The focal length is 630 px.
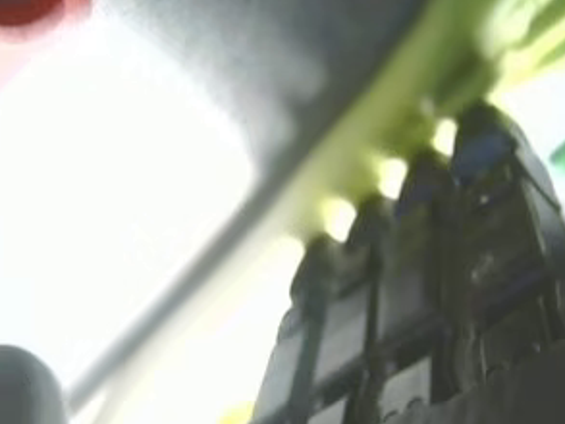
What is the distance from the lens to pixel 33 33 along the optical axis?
0.394 feet

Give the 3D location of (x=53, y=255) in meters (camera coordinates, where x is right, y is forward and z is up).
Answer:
(-0.069, 0.193, -0.013)

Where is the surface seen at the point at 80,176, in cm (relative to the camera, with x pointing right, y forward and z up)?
(-5.2, 17.0, 0.9)

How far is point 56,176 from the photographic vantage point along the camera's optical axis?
0.544 feet

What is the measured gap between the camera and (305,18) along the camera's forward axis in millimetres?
162

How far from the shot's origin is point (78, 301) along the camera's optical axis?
22.2 cm

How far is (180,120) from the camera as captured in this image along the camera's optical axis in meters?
0.170

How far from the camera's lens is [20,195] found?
0.543ft

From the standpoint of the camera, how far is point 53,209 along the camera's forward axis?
0.175 meters

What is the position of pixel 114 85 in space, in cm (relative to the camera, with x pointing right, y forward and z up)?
(-3.7, 15.1, 2.7)

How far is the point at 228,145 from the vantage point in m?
0.188

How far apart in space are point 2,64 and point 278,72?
7.3 cm

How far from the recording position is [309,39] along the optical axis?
169 millimetres
